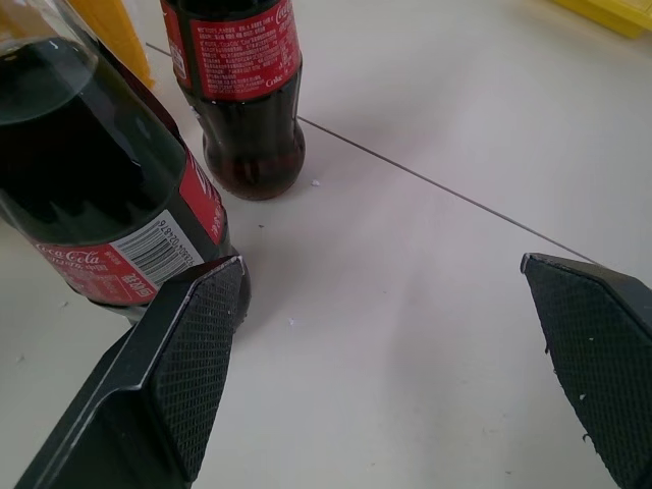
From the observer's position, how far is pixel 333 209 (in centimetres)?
24.6

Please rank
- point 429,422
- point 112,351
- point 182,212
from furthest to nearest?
1. point 429,422
2. point 182,212
3. point 112,351

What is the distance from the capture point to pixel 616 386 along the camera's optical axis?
0.07m

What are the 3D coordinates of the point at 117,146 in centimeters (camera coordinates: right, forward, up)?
(-5.1, 10.1, 2.5)

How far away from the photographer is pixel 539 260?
95 millimetres

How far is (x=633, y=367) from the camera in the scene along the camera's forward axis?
0.06 metres

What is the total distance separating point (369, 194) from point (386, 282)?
6.0cm

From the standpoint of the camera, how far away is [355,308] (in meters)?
0.22

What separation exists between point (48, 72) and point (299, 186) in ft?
0.56

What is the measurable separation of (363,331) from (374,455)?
0.191ft

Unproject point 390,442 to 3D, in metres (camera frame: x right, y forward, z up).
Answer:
(0.032, 0.186, -0.092)

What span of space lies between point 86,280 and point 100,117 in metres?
0.05

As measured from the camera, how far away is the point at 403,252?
23.4cm

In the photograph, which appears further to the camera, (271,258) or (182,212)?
(271,258)

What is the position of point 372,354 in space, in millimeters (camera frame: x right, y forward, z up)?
(26, 205, -56)

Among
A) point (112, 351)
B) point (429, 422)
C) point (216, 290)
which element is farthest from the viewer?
point (429, 422)

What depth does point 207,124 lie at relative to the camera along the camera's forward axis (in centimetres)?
19.2

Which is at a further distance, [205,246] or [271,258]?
[271,258]

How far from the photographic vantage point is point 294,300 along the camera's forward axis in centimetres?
21.7

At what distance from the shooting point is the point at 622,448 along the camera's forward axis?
65 mm

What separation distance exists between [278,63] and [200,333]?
128mm
